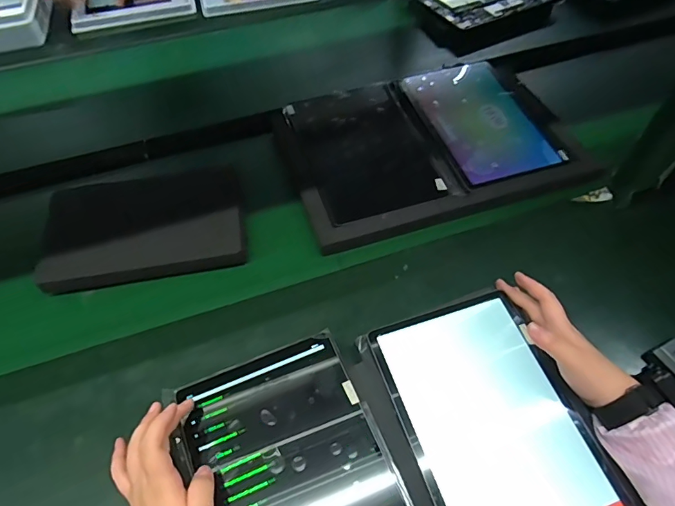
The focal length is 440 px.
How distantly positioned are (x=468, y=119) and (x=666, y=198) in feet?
0.955

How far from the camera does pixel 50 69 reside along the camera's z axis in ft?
3.121

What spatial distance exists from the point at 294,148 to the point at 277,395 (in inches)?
15.74

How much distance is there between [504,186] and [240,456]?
1.603 ft

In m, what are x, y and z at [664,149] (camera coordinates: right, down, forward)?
(0.379, -0.118, 0.523)

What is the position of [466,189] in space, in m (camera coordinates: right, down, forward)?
(0.178, -0.085, 0.623)

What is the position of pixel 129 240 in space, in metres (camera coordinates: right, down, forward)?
(-0.264, -0.014, 0.569)

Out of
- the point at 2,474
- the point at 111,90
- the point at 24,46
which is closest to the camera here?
the point at 2,474

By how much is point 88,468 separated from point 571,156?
72.8cm

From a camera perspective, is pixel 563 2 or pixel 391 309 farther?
pixel 563 2

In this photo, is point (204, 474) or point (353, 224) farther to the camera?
point (353, 224)

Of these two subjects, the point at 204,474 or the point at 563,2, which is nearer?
the point at 204,474

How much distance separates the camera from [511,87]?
0.752m

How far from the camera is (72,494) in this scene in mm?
418

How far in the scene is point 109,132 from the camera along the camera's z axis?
1103 millimetres

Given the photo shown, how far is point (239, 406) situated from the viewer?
42.9 centimetres

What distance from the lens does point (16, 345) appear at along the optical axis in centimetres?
50.4

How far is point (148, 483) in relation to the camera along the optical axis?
346 millimetres

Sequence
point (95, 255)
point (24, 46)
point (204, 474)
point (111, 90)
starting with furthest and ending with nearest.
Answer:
point (111, 90)
point (24, 46)
point (95, 255)
point (204, 474)

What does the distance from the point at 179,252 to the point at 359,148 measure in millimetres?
298

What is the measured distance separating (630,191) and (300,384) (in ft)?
1.626

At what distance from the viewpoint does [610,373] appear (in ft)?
1.345

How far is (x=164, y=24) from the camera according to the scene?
3.172ft
